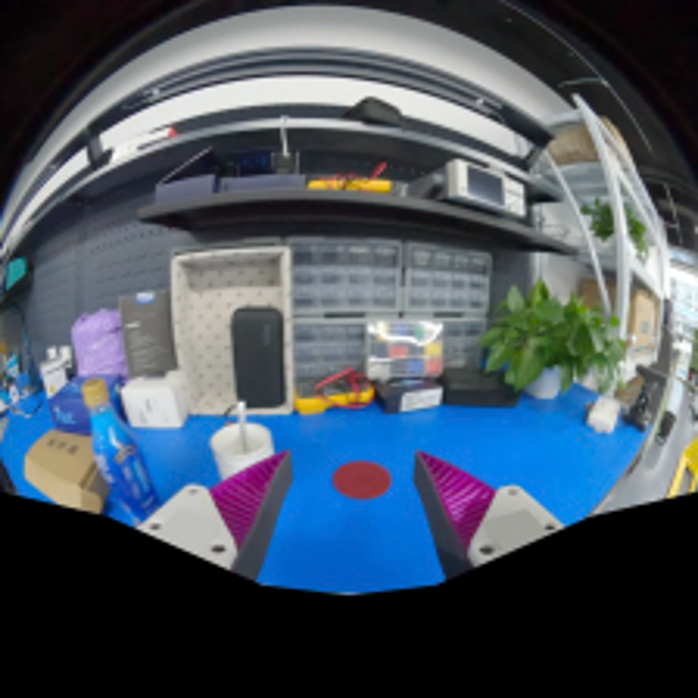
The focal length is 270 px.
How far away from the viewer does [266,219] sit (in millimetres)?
664

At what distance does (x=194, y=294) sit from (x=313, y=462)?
17.49 inches

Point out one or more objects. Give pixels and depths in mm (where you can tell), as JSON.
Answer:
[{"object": "brown box", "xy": [63, 468]}, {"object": "purple container", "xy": [101, 344]}, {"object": "white jug-like container", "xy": [154, 400], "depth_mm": 449}, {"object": "blue tabletop", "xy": [468, 437], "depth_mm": 489}, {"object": "blue label", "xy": [123, 459]}, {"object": "white cup", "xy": [241, 450]}]

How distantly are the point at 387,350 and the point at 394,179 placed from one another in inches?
21.26

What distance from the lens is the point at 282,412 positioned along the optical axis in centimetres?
57.6

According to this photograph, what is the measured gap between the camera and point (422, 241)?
78.8cm

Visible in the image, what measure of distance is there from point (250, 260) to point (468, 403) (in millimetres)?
601

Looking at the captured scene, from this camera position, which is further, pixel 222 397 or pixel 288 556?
pixel 222 397

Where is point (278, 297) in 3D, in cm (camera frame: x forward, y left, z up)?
(58.4, 16.0, 11.1)

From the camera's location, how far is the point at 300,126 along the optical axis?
0.458 m

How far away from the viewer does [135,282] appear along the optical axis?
64.2 centimetres

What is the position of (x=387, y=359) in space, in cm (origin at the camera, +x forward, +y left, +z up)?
(64.0, -8.8, -2.9)

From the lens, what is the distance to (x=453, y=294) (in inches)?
27.39

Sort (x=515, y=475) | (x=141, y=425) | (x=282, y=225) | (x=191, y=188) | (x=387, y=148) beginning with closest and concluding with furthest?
(x=515, y=475)
(x=191, y=188)
(x=141, y=425)
(x=387, y=148)
(x=282, y=225)

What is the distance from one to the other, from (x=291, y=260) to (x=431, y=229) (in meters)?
0.443

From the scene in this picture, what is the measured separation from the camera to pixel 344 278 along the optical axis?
62.9 cm

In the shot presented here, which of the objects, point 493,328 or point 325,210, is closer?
point 325,210

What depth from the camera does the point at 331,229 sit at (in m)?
0.734
